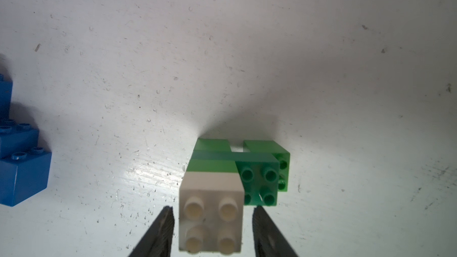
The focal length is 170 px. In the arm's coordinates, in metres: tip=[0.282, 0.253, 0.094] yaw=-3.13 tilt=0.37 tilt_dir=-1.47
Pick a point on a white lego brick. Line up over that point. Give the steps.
White lego brick: at (211, 192)
Where the gripper would land: (214, 215)
Error right in the image ≈ -0.001 m
Error up in the image ≈ 0.017 m
Image right, in the arm's axes = (cos(yaw), sin(yaw)) = (cos(-3.13), sin(-3.13)) = (-1.000, -0.012)
Image up, in the arm's axes = (-sin(yaw), cos(yaw)) = (0.012, -1.000)
Move = error right · image right + error up · image up = -0.001 · (-1.000, -0.012) + 0.017 · (0.012, -1.000) = (0.001, -0.017) m
Goal = tip + move = (0.282, 0.253) + (0.001, -0.017) = (0.283, 0.236) m
Distance to move = √(0.001² + (-0.017)²) = 0.017 m
Lined up before moving (within 0.02 m)? 0.017 < 0.02, so yes
